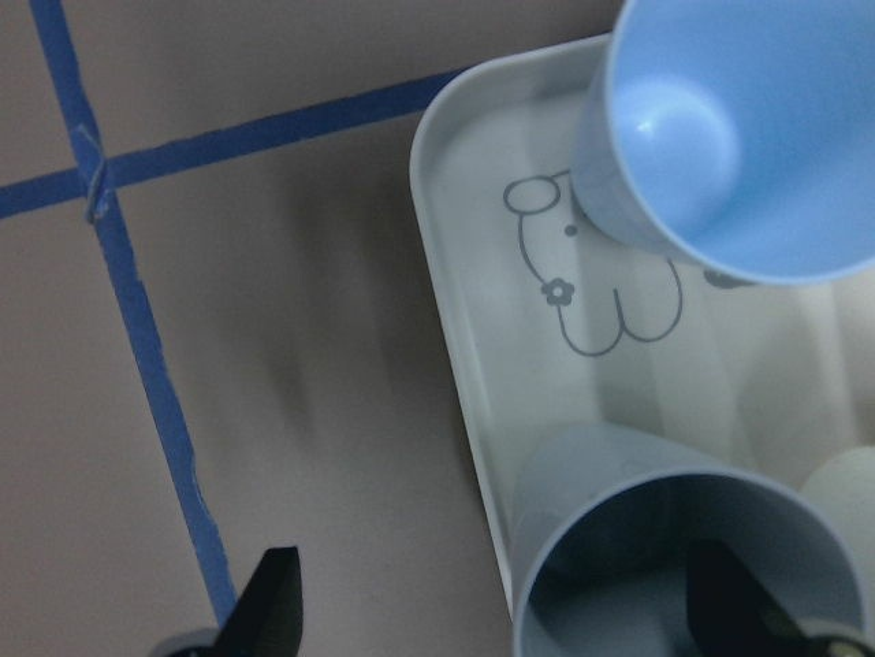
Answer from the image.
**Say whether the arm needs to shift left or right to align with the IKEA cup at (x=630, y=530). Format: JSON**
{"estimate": "right"}

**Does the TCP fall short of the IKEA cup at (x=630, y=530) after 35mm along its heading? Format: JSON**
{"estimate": true}

